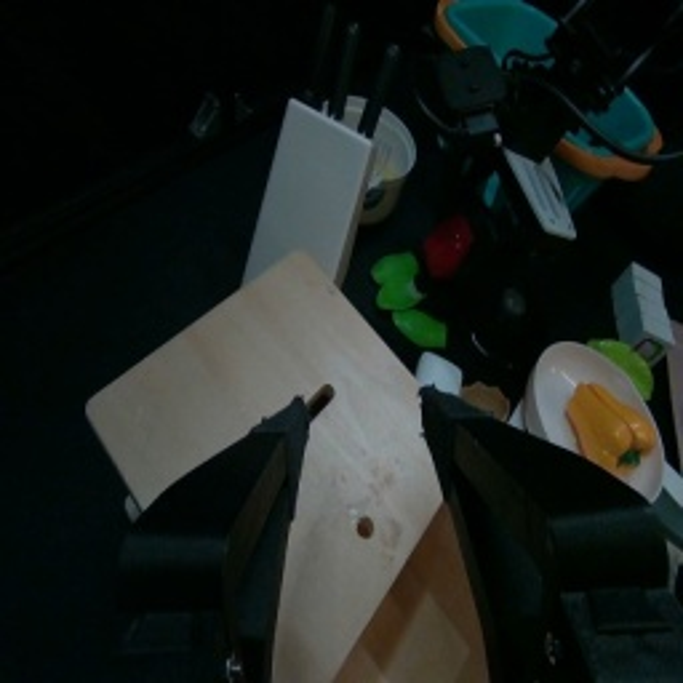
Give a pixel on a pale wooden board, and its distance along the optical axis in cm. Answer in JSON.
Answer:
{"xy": [241, 390], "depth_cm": 21.5}

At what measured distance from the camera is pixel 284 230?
335 mm

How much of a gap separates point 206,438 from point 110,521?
0.142 meters

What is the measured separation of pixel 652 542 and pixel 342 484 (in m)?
0.148

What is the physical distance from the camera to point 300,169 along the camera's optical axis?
0.326 meters

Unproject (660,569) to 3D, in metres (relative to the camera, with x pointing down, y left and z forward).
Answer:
(0.028, -0.053, 0.070)

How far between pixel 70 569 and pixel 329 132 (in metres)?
0.288

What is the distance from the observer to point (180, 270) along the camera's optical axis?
0.392 metres

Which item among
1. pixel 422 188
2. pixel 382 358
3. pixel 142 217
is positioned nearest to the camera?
pixel 382 358

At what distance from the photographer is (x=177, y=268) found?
1.288ft

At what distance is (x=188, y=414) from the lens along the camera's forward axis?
20.3 centimetres

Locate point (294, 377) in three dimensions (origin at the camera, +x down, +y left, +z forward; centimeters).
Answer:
(1.3, 2.6, 22.6)

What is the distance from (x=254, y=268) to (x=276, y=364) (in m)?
0.134

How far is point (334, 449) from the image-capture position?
0.213m

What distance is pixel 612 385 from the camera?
34.8cm

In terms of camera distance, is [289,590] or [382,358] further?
[382,358]

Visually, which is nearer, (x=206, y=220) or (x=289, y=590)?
(x=289, y=590)

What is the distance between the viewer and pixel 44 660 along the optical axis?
247 millimetres
